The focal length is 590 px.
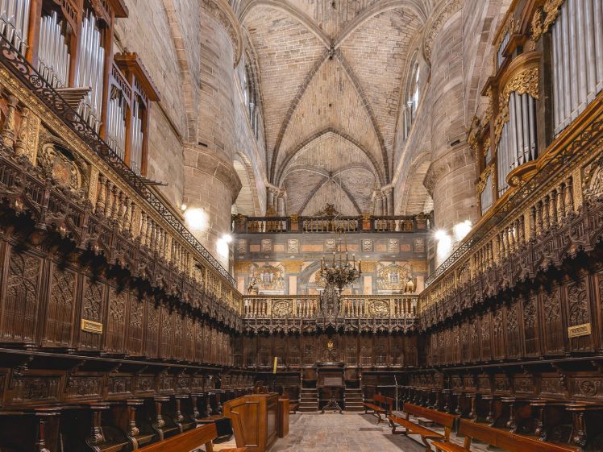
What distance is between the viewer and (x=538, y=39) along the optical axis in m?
12.5

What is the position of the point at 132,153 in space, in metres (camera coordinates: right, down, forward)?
(-3.93, -1.69, 14.03)

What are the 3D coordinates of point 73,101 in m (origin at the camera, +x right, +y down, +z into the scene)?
(-3.59, -1.96, 9.54)

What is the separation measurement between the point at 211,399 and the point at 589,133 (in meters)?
8.69

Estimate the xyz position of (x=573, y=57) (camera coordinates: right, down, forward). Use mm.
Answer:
(4947, -3064, 10554)

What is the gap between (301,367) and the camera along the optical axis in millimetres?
20726

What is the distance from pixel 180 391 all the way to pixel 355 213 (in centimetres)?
3746

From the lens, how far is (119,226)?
9789mm

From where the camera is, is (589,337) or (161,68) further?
(161,68)

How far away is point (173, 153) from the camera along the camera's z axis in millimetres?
18437

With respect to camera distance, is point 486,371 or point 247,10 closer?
point 486,371

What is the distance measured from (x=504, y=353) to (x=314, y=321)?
10521 millimetres

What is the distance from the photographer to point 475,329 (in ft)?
44.3

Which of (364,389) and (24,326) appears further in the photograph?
(364,389)

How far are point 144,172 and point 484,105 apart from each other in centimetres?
1116

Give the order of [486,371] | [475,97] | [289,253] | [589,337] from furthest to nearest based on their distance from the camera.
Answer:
[289,253] > [475,97] > [486,371] > [589,337]

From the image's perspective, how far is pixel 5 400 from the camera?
609cm

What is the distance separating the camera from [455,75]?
20628 millimetres

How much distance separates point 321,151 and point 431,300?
23.8 metres

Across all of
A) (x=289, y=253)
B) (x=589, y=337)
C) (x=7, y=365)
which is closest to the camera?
(x=7, y=365)

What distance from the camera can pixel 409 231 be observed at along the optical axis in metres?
26.4

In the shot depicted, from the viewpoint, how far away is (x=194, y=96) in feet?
66.4

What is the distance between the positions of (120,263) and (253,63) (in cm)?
2525
